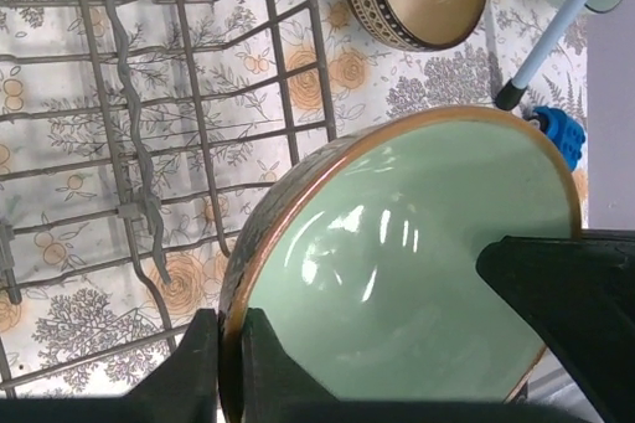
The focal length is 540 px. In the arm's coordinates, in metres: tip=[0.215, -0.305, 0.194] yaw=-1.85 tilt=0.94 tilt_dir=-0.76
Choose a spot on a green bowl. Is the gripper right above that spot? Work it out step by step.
Green bowl: pixel (370, 228)
Spot straight below the gripper: (70, 258)
Gap right in the image ≈ 0.053 m
Gap up in the image ≈ 0.022 m
Image right, in the arm's axes = (cos(yaw), sin(yaw)) = (cos(-1.85), sin(-1.85)) = (-0.276, -0.961)
Image up, in the arm's axes = (-sin(yaw), cos(yaw)) = (0.961, -0.276)
Move = gap right × image right + gap up × image up = 0.053 × (-0.276, -0.961) + 0.022 × (0.961, -0.276) = (0.007, -0.057) m
Goal = tip + move = (0.215, -0.305) + (0.007, -0.057) = (0.222, -0.362) m
Length of the move = √(0.007² + (-0.057)²) = 0.057 m
Lined up (within 0.02 m)? 0.057 ≥ 0.02, so no
